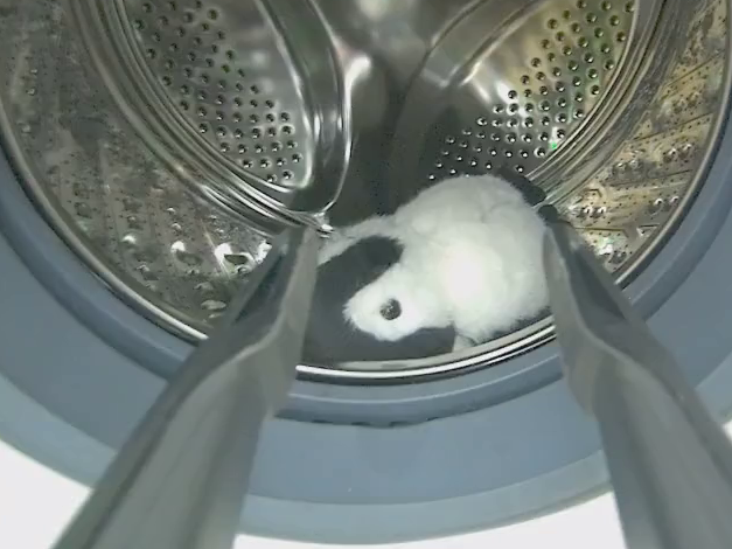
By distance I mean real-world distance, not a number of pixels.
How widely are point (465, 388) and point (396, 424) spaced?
0.129ft

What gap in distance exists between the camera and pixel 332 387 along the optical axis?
32.3 cm

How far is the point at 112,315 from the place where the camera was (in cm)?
28.9

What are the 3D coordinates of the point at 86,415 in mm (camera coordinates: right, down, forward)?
(-109, 55, 243)

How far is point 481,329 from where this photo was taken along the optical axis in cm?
38.6

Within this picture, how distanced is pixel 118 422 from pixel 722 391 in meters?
0.24

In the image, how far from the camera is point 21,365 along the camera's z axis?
0.756 feet

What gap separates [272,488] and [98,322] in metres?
0.11

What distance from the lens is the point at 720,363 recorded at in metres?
0.20

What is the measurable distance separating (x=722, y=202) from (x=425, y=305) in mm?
215

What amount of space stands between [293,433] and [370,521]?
0.06 metres

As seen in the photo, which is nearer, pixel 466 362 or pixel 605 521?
pixel 605 521

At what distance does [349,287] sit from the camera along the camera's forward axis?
1.263ft

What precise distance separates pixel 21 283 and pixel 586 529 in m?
0.26

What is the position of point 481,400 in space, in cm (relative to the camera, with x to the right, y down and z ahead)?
(5.8, 6.4, 29.0)

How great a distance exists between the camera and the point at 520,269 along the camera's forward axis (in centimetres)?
40.0

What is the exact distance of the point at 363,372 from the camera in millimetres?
330

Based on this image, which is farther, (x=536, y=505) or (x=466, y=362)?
(x=466, y=362)

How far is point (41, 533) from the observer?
0.28m

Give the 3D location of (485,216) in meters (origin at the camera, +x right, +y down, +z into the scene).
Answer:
(0.088, -0.042, 0.418)
